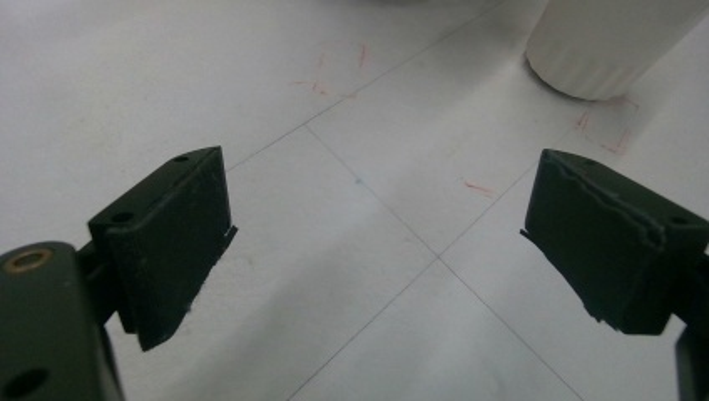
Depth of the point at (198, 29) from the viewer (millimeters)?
roughly 212 mm
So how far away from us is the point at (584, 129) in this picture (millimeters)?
roughly 198 mm
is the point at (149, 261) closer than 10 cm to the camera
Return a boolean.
true
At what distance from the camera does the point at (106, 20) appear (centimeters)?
roughly 20.9 cm
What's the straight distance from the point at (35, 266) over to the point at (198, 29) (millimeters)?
roughly 191 mm
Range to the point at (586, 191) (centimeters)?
roughly 7.4 cm
